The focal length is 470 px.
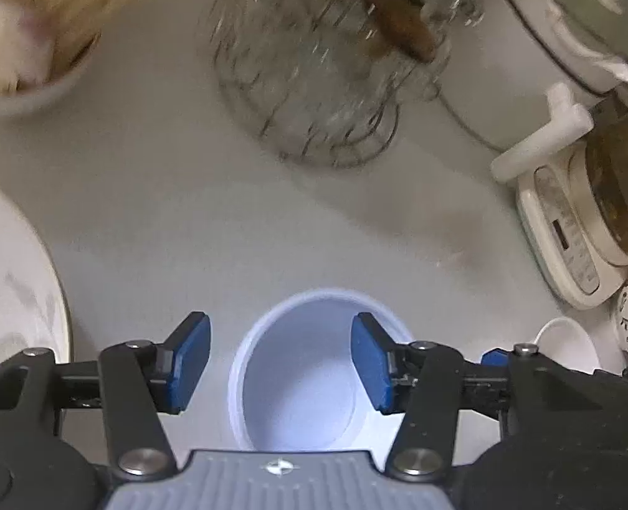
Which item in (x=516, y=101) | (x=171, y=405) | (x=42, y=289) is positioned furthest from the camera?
(x=516, y=101)

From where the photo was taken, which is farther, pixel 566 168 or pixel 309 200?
pixel 566 168

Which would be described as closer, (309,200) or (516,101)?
(309,200)

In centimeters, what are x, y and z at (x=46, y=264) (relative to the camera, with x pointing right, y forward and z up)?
(-12.8, 19.9, -0.7)

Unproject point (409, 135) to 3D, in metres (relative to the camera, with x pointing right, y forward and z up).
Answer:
(0.088, 0.412, 0.108)

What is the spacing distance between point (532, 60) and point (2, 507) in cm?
43.3

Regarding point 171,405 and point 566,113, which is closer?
point 171,405

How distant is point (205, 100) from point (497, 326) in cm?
30.8

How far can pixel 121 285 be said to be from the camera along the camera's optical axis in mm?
264

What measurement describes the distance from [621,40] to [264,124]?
324mm

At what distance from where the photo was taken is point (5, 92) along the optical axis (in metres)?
0.20

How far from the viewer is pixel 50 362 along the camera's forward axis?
3.40 inches

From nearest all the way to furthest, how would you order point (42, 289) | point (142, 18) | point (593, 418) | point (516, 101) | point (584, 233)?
point (593, 418)
point (42, 289)
point (142, 18)
point (516, 101)
point (584, 233)

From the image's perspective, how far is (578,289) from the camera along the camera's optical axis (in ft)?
1.32

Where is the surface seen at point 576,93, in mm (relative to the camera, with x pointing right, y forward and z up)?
(239, 353, 139)

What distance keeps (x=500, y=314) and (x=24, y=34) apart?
0.41 metres

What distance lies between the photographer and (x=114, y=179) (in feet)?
0.92

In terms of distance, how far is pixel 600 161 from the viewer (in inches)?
16.22

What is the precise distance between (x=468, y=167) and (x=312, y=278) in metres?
0.21

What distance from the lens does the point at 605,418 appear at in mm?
68

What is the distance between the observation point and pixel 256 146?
33.6cm

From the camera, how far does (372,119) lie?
0.38 metres

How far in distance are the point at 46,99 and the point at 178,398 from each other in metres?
0.21
